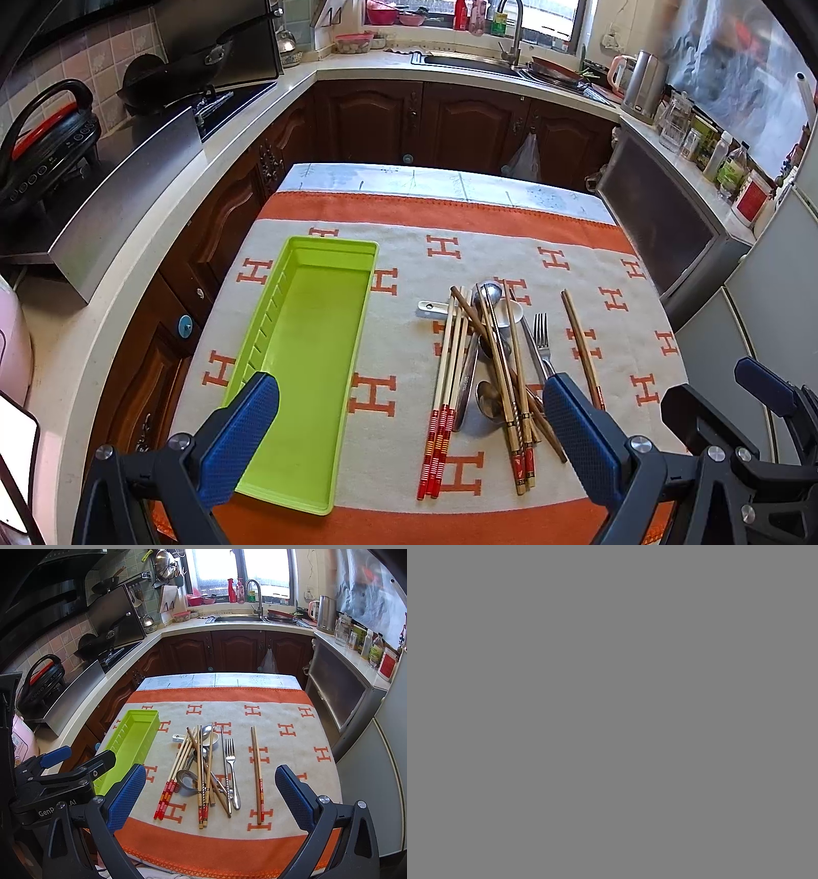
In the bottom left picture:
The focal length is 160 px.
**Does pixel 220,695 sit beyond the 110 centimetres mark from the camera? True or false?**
False.

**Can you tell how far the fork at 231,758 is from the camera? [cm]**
34.9

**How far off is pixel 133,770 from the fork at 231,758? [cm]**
27.6

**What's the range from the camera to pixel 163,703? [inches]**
20.3

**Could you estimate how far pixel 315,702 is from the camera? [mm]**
929

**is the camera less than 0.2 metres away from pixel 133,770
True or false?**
True.

